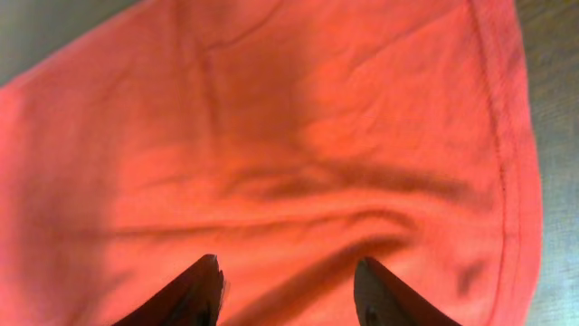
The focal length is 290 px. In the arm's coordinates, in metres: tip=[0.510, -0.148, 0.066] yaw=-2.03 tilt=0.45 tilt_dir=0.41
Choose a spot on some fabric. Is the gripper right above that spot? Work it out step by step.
Fabric: pixel (288, 136)
Spot straight below the gripper: (332, 208)
Error right in the picture ~ -0.026 m
Error up in the picture ~ 0.039 m
Picture right, in the arm's axes = (cos(yaw), sin(yaw)) = (cos(-2.03), sin(-2.03)) = (-0.443, -0.896)
Picture up, in the arm's axes = (-sin(yaw), cos(yaw)) = (0.896, -0.443)
Move = error right * picture right + error up * picture up = -0.026 * (-0.443, -0.896) + 0.039 * (0.896, -0.443) = (0.046, 0.006) m
Target = tip + move = (0.510, -0.148) + (0.046, 0.006) = (0.556, -0.142) m
Distance to move = sqrt(0.046**2 + 0.006**2) = 0.046 m
Lined up (within 0.02 m)? 0.046 >= 0.02, so no
